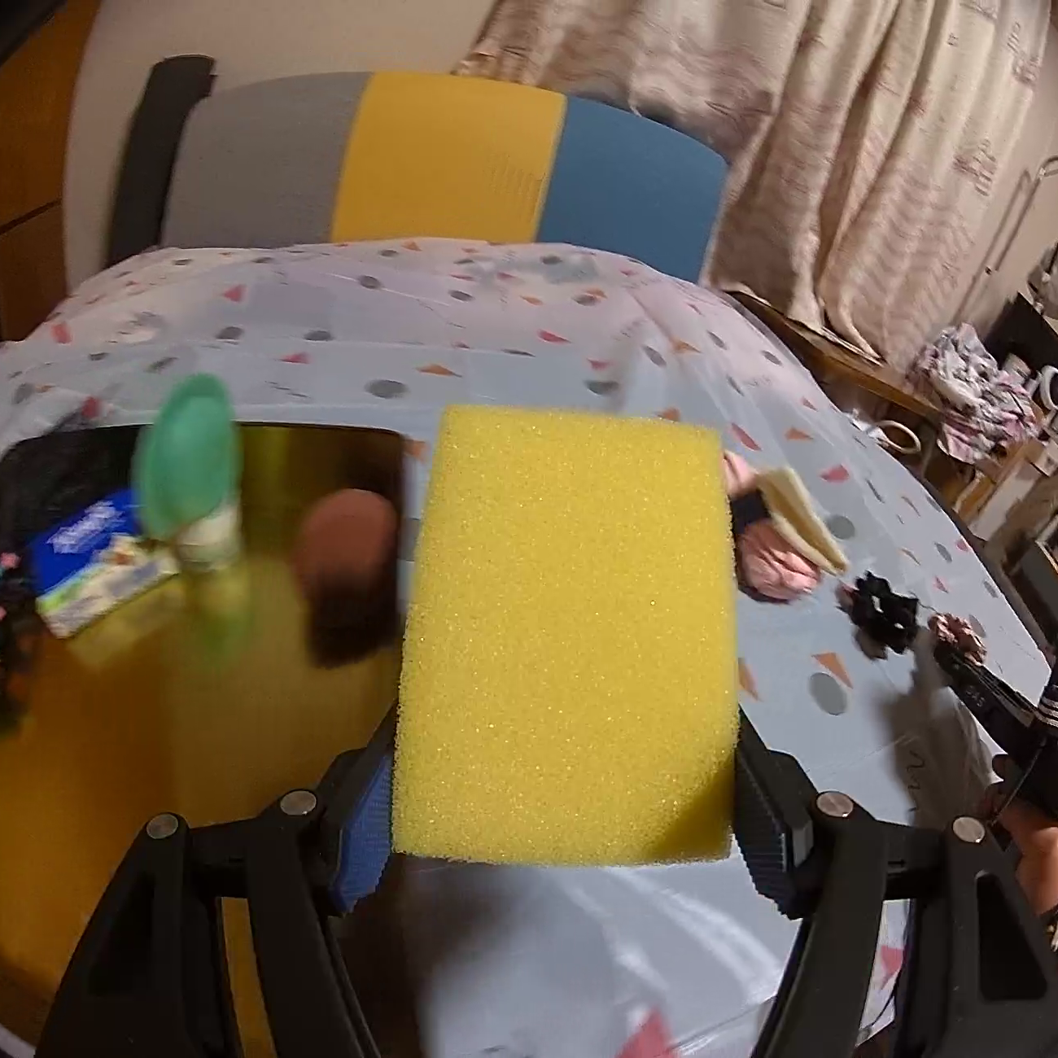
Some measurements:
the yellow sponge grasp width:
6.9 cm
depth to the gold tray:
16.0 cm
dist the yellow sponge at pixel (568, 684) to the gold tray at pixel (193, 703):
17.1 cm
